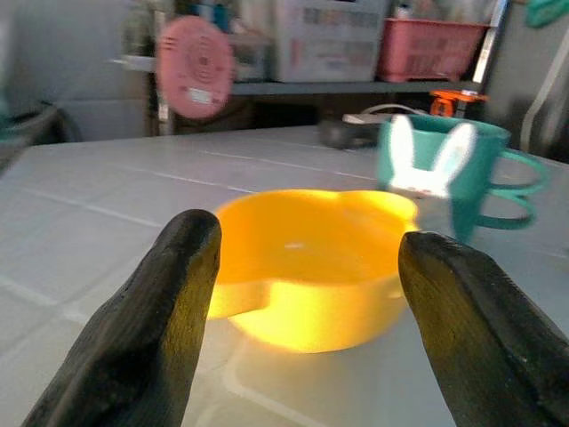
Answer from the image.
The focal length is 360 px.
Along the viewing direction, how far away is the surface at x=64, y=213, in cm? 33.8 centimeters, roughly.
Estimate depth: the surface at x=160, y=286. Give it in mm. Approximately 65 millimeters.
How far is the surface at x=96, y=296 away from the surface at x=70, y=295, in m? Straight line: 0.017 meters.
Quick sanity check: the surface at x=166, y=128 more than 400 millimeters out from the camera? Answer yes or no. Yes
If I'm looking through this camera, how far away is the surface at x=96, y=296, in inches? Estimated at 8.8 inches.
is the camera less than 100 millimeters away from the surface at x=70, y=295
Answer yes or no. No
